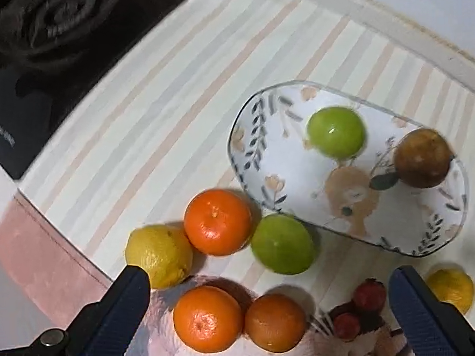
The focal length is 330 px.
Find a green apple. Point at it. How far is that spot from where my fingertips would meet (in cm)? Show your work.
Where the fingertips would meet: pixel (267, 262), depth ≈ 13.1 cm
Green apple: pixel (337, 131), depth ≈ 31.8 cm
Ahead = object depth − fingertip depth = 31.8 − 13.1 = 18.7 cm
Right of the fingertips ≈ 6.8 cm
Down from the fingertips ≈ -7.8 cm
Total distance = √(ahead² + right² + down²) = √(18.7² + 6.8² + (-7.8)²) = 21.4 cm
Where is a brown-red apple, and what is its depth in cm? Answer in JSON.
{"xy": [423, 158], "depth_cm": 30.8}
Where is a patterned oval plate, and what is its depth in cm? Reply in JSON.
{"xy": [298, 182], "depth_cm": 34.8}
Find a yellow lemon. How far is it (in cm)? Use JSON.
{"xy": [159, 255], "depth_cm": 26.5}
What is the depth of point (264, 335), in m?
0.257
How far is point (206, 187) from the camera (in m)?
0.348
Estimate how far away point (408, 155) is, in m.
0.314
